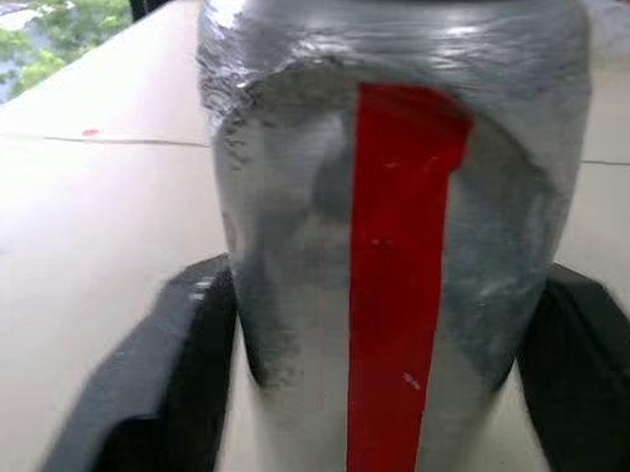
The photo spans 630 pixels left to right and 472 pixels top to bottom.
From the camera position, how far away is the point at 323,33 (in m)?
0.055

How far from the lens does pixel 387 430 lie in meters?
0.076

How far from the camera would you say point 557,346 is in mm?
71

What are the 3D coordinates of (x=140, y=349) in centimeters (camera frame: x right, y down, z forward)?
(-2.3, 1.5, 6.7)

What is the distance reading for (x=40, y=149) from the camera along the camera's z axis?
0.872 ft

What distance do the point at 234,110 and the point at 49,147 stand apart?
0.248m

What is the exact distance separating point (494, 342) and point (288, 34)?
0.051 metres

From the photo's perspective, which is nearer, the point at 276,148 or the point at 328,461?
the point at 276,148

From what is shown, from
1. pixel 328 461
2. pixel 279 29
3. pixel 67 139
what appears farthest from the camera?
pixel 67 139

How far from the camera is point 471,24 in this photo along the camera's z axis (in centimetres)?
5.5

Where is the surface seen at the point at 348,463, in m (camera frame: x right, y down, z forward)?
(0.006, 0.038, 0.082)

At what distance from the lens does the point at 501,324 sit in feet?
0.231

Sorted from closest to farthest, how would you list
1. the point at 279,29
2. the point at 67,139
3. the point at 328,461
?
the point at 279,29
the point at 328,461
the point at 67,139

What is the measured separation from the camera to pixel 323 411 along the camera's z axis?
0.077 metres

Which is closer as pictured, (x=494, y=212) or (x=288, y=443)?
(x=494, y=212)

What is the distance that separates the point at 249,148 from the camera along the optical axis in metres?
0.062

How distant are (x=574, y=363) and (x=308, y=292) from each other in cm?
3.8

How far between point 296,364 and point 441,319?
23 millimetres

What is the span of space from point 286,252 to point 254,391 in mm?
34

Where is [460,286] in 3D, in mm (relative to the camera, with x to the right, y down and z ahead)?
(19, 6, 63)

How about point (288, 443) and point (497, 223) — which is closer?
point (497, 223)

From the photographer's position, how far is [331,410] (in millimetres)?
76

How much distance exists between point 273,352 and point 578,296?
0.046m
